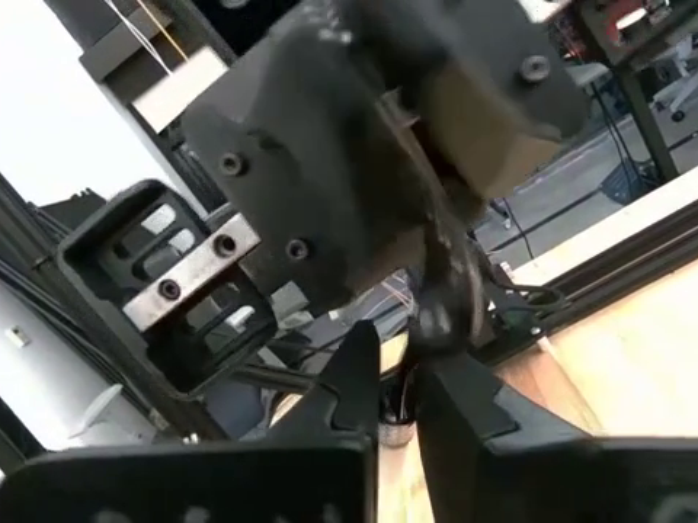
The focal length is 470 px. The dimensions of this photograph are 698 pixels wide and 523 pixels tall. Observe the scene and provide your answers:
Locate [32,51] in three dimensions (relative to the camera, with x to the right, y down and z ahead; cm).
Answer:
(-204.6, -135.9, 305.7)

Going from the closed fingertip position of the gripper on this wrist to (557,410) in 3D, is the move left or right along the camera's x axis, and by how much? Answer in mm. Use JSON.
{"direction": "right", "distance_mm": 177}

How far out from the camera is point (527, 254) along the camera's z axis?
2.560 metres

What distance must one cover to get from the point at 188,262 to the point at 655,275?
512 millimetres

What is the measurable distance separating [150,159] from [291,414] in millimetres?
3677

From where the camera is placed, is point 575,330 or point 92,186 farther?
point 92,186

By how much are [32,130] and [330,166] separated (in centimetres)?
366.4

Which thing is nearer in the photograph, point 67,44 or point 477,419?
point 477,419

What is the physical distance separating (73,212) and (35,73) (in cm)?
105.0

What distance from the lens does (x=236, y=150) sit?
10.8 cm

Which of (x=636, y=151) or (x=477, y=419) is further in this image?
(x=636, y=151)

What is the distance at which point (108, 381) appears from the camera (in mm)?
2819

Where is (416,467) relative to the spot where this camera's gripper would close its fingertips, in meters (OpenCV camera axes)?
(0.055, 0.188, 0.359)

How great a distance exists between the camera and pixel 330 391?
0.071 metres

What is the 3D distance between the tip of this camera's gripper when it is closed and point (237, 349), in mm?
55

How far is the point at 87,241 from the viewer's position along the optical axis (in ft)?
0.432

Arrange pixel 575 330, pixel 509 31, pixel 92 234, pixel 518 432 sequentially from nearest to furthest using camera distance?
pixel 518 432 < pixel 509 31 < pixel 92 234 < pixel 575 330

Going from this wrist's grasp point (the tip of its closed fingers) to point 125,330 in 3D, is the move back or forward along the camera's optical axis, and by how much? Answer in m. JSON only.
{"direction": "forward", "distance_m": 0.021}

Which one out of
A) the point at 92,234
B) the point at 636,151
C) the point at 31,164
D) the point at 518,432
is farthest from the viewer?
the point at 31,164

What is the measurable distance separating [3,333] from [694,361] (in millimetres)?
3064

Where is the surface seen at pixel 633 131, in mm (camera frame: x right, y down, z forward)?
(1714, -784, 2778)

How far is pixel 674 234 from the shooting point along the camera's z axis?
0.512 m

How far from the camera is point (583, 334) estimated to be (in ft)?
1.586

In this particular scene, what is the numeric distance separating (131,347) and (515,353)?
0.461 m

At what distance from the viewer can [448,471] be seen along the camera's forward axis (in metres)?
0.073

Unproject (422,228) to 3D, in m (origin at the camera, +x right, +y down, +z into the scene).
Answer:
(0.016, -0.007, 0.104)

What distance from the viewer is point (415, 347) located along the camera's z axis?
0.092m
